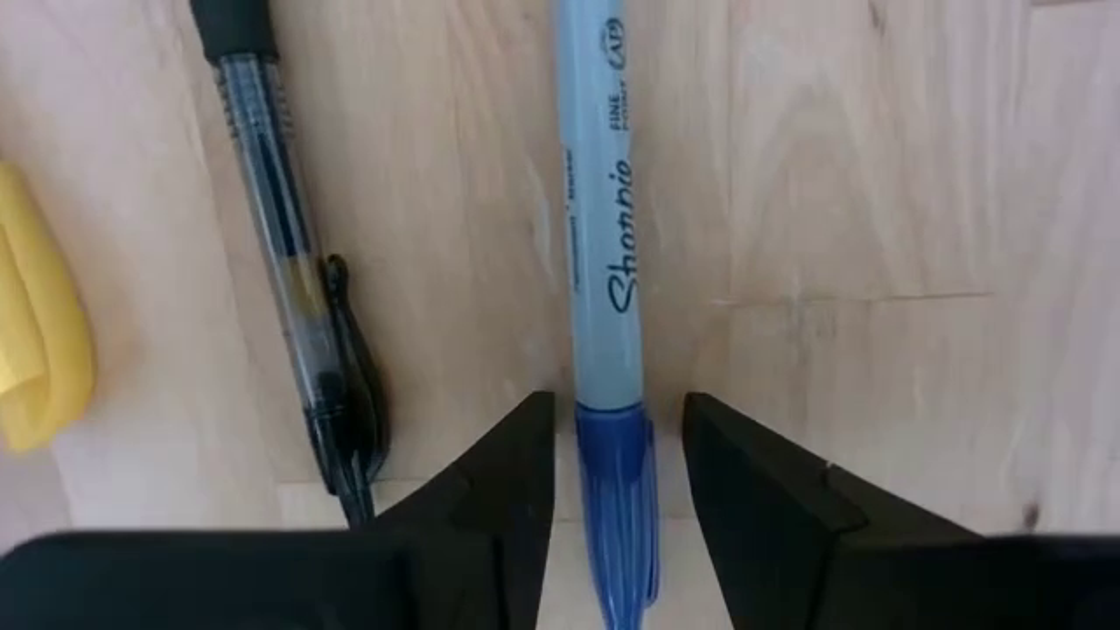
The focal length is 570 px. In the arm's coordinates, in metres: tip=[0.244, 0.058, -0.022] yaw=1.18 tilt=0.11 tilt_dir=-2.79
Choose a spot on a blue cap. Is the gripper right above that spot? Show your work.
Blue cap: at (616, 510)
Spot straight below the gripper: (617, 414)
Gap right in the picture: about 0.000 m
Gap up in the picture: about -0.010 m
Picture right, in the arm's axes = (cos(yaw), sin(yaw)) = (cos(1.18), sin(1.18)) = (0.381, 0.925)
Picture up, in the arm's axes = (-sin(yaw), cos(yaw)) = (-0.925, 0.381)
Move = gap right * picture right + gap up * picture up = 0.000 * (0.381, 0.925) + (-0.010) * (-0.925, 0.381) = (0.009, -0.004) m
Target = tip + move = (0.244, 0.058) + (0.009, -0.004) = (0.253, 0.054) m
Length of the move = sqrt(0.009^2 + (-0.004)^2) = 0.010 m
Lined up (within 0.02 m)? 0.010 < 0.02, so yes
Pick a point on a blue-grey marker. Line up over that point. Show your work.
Blue-grey marker: at (604, 230)
Spot straight below the gripper: (617, 414)
Gap right in the picture: about -0.004 m
Gap up in the picture: about 0.037 m
Picture right, in the arm's axes = (cos(yaw), sin(yaw)) = (cos(1.18), sin(1.18)) = (0.381, 0.925)
Picture up, in the arm's axes = (-sin(yaw), cos(yaw)) = (-0.925, 0.381)
Move = gap right * picture right + gap up * picture up = -0.004 * (0.381, 0.925) + 0.037 * (-0.925, 0.381) = (-0.036, 0.010) m
Target = tip + move = (0.244, 0.058) + (-0.036, 0.010) = (0.208, 0.068) m
Length of the move = sqrt((-0.036)^2 + 0.010^2) = 0.037 m
Lined up to begin with (within 0.02 m)? 0.037 >= 0.02, so no
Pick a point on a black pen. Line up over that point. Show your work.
Black pen: at (289, 230)
Spot straight below the gripper: (617, 414)
Gap right in the picture: about -0.053 m
Gap up in the picture: about 0.037 m
Picture right, in the arm's axes = (cos(yaw), sin(yaw)) = (cos(1.18), sin(1.18)) = (0.381, 0.925)
Picture up, in the arm's axes = (-sin(yaw), cos(yaw)) = (-0.925, 0.381)
Move = gap right * picture right + gap up * picture up = -0.053 * (0.381, 0.925) + 0.037 * (-0.925, 0.381) = (-0.054, -0.035) m
Target = tip + move = (0.244, 0.058) + (-0.054, -0.035) = (0.190, 0.023) m
Length of the move = sqrt((-0.054)^2 + (-0.035)^2) = 0.064 m
Lined up to begin with (within 0.02 m)? 0.064 >= 0.02, so no
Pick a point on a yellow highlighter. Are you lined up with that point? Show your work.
Yellow highlighter: at (44, 333)
Spot straight below the gripper: (617, 414)
Gap right in the picture: about -0.105 m
Gap up in the picture: about 0.016 m
Picture right, in the arm's axes = (cos(yaw), sin(yaw)) = (cos(1.18), sin(1.18)) = (0.381, 0.925)
Picture up, in the arm's axes = (-sin(yaw), cos(yaw)) = (-0.925, 0.381)
Move = gap right * picture right + gap up * picture up = -0.105 * (0.381, 0.925) + 0.016 * (-0.925, 0.381) = (-0.055, -0.091) m
Target = tip + move = (0.244, 0.058) + (-0.055, -0.091) = (0.189, -0.033) m
Length of the move = sqrt((-0.055)^2 + (-0.091)^2) = 0.106 m
Lined up (within 0.02 m)? 0.106 >= 0.02, so no
